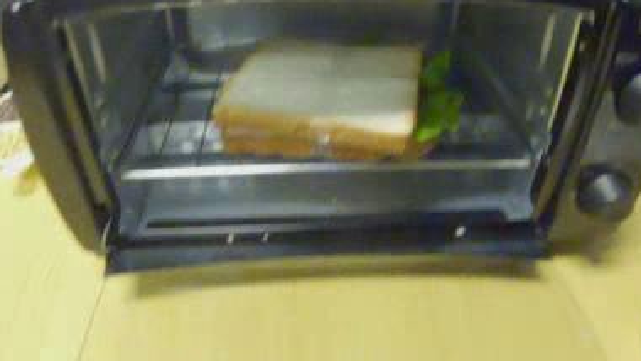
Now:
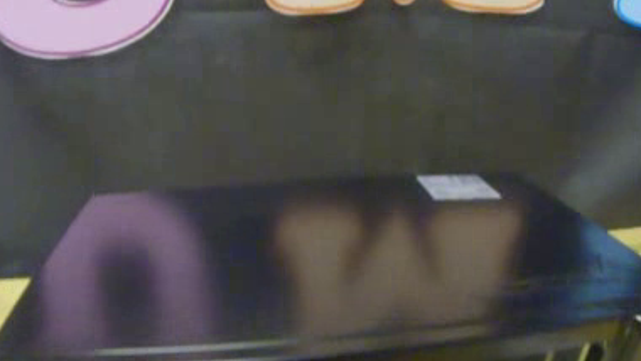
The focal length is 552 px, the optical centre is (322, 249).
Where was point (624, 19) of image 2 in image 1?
out of view
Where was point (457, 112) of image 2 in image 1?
out of view
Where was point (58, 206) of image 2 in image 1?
out of view
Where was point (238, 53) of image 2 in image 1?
out of view
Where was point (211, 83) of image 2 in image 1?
out of view
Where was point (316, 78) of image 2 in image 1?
out of view
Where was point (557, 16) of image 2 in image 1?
out of view
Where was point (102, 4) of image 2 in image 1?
out of view
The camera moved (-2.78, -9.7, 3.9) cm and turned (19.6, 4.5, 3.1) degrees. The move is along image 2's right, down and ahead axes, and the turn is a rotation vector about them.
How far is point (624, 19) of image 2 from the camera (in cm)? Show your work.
Match in image 1: out of view, so can't triangulate
Depth by eye ≈ 62.2 cm
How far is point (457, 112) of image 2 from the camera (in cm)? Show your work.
Match in image 1: out of view, so can't triangulate
Depth by eye ≈ 66.8 cm
